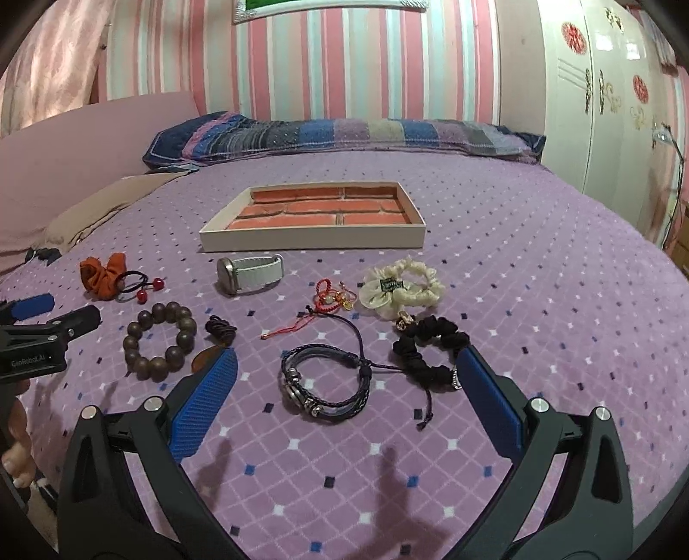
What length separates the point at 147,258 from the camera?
36.3 cm

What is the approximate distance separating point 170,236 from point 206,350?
34.7 cm

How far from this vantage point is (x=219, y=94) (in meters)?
1.495

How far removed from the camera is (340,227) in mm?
345

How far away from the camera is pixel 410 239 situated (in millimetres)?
353

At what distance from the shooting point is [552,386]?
6.21 inches

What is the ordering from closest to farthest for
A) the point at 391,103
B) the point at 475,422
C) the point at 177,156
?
the point at 475,422, the point at 177,156, the point at 391,103

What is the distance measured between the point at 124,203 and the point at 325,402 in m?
1.002

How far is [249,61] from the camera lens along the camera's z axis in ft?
4.452

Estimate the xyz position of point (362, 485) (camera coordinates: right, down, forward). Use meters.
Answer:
(0.012, 0.132, 0.127)

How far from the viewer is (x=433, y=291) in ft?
0.776

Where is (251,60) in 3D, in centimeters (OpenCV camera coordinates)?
(-65.3, -151.7, 134.9)

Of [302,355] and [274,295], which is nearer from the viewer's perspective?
[302,355]

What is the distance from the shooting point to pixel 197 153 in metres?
1.153

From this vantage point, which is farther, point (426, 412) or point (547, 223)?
point (547, 223)

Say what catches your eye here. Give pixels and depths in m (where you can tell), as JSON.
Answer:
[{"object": "shallow tray", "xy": [315, 239], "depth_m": 0.356}, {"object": "red string bracelet", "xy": [327, 302]}, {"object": "black scrunchie", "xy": [426, 349], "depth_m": 0.210}, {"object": "white strap", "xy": [252, 274], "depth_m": 0.275}, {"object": "purple bedspread", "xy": [538, 276], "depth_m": 0.290}, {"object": "striped pillow", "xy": [345, 134], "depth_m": 1.102}]

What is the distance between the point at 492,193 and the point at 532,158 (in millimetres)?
881

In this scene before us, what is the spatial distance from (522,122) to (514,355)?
1675mm
